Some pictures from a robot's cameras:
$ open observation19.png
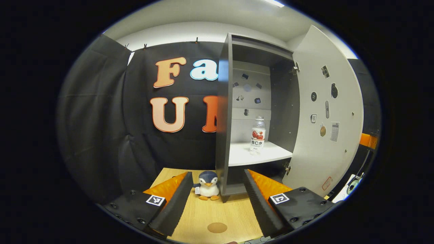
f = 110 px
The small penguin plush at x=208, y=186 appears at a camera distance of 0.467 m.
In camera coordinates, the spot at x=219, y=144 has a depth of 0.539 m.
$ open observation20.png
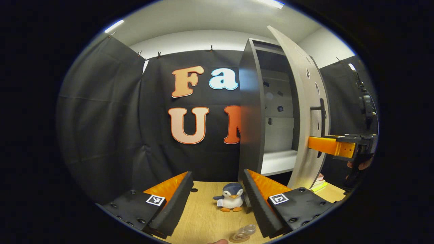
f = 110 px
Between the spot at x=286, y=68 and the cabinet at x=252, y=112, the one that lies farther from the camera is the spot at x=286, y=68.
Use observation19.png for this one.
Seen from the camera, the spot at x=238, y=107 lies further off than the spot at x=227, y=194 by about 0.254 m.
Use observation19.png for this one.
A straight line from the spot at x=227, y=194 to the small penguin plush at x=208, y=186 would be 0.111 m long.
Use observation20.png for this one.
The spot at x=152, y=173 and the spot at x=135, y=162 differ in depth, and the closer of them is the spot at x=135, y=162.
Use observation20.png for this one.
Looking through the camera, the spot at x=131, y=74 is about 0.618 m away.
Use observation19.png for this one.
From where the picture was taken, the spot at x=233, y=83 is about 0.644 m away.
